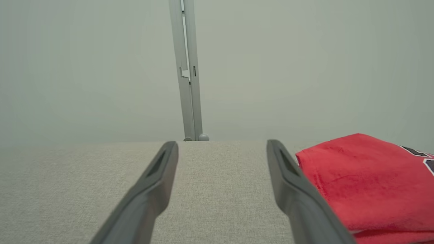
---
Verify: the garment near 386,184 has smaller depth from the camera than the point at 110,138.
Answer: Yes
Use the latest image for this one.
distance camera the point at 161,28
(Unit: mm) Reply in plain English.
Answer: About 742 mm from the camera.
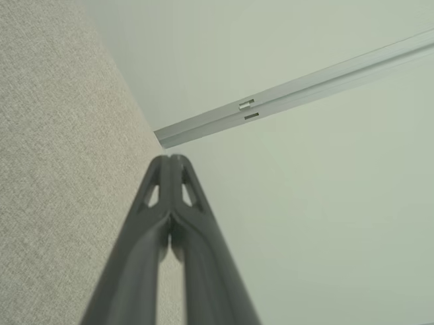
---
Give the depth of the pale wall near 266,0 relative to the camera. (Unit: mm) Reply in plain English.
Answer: The depth is 658 mm.
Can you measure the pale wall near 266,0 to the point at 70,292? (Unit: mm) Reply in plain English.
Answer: 646 mm or so.
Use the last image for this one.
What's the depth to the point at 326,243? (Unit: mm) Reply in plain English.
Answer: Around 1048 mm.
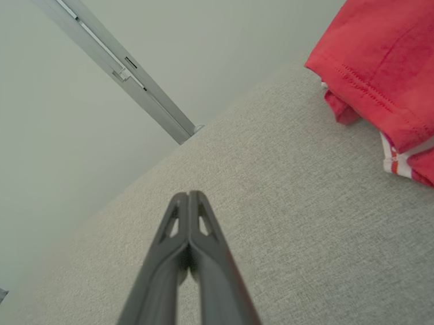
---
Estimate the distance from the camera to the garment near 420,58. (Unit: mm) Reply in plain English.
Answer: About 200 mm.
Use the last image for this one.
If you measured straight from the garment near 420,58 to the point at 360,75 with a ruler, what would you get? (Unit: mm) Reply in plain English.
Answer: Around 36 mm.
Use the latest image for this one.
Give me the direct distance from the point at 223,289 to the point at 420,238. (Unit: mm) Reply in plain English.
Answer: Somewhere around 162 mm.
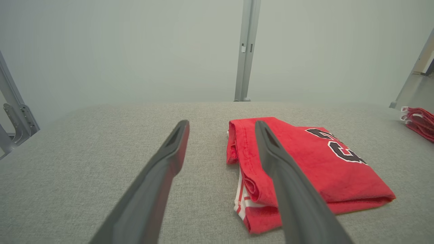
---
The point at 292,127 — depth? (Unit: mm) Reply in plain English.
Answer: It's roughly 285 mm from the lens.
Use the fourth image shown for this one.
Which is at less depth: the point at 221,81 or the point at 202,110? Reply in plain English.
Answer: It looks like the point at 202,110 is nearer.
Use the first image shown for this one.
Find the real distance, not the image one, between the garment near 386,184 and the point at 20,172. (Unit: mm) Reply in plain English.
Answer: They're about 608 mm apart.
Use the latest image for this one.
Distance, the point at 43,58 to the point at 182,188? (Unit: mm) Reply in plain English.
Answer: Roughly 852 mm.
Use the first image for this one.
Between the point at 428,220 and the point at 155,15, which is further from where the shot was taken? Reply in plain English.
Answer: The point at 155,15 sits farther back.
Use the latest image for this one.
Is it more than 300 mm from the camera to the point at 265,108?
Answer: Yes
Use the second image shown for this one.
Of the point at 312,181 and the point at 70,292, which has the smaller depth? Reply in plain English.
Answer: The point at 70,292 is closest.
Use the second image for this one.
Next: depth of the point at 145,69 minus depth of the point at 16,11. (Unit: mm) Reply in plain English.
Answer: It's 490 mm farther away.
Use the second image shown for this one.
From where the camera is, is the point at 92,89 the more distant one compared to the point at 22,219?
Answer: Yes
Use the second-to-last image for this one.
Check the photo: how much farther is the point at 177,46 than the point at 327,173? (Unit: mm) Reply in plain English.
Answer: 454 mm more distance.
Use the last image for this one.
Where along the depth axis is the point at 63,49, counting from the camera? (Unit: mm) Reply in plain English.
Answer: That's 633 mm.
